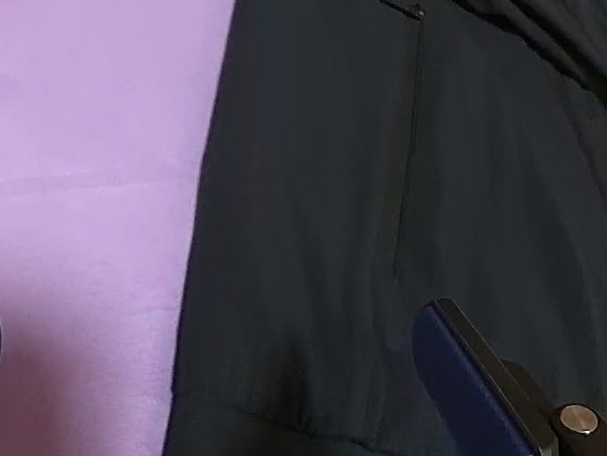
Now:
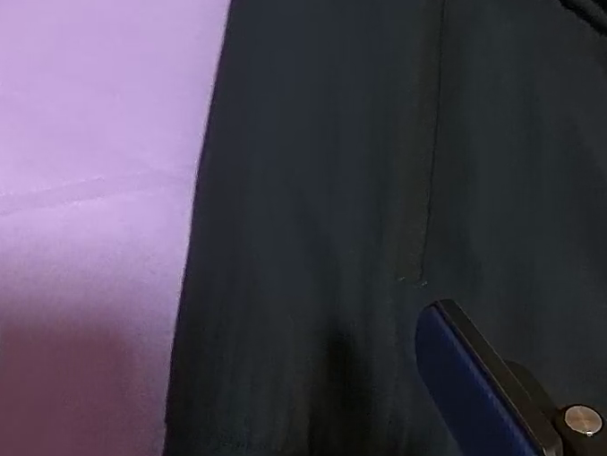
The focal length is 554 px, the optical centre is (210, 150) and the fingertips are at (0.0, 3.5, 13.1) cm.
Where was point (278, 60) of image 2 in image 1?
[274, 74]
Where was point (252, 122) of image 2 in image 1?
[249, 128]
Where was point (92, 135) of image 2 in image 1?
[108, 128]
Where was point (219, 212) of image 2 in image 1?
[221, 205]
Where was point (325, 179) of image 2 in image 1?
[312, 184]
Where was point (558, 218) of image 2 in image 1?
[514, 236]
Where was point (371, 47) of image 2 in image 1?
[354, 70]
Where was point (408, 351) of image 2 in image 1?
[394, 342]
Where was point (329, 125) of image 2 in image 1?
[317, 136]
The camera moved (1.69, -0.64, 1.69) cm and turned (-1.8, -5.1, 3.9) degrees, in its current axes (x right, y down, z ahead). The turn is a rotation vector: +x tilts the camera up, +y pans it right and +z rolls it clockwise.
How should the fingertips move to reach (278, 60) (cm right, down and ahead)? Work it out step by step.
In image 1: (274, 74)
Lens distortion: small
Corrected for the turn = (274, 74) rotated by (1.8, 5.1, -3.9) degrees = (319, 49)
Shift in x = 319 - 278 = 41 px
Pixels from centre = 319 - 210 = 109 px
Depth = (focal length * move right - pixels from centre * move ahead) / shift = (554 * 1.69 - 109 * 1.69) / 41 = (936.26 - 184.21) / 41 = 752.05 / 41 = 18.3 cm
Right of the camera = (x - centre x) * depth / focal length = (278 - 210) * 18.3 / 554 = 2.2 cm
Down from the camera = (y - centre y) * depth / focal length = (60 - 150) * 18.3 / 554 = -3.0 cm
Offset = (right, down, depth) - fingertips = (2.2, -3.0, 18.3) - (0.0, 3.5, 13.1) = (2.2, -6.5, 5.2) cm
Between the fingers? no
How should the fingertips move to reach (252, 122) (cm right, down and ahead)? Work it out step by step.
In image 1: (249, 128)
Lens distortion: small
Corrected for the turn = (249, 128) rotated by (1.8, 5.1, -3.9) degrees = (297, 106)
Shift in x = 297 - 252 = 45 px
Pixels from centre = 297 - 210 = 87 px
Depth = (focal length * move right - pixels from centre * move ahead) / shift = (554 * 1.69 - 87 * 1.69) / 45 = (936.26 - 147.03) / 45 = 789.23 / 45 = 17.5 cm
Right of the camera = (x - centre x) * depth / focal length = (252 - 210) * 17.5 / 554 = 1.3 cm
Down from the camera = (y - centre y) * depth / focal length = (122 - 150) * 17.5 / 554 = -0.9 cm
Offset = (right, down, depth) - fingertips = (1.3, -0.9, 17.5) - (0.0, 3.5, 13.1) = (1.3, -4.4, 4.4) cm
Between the fingers? no
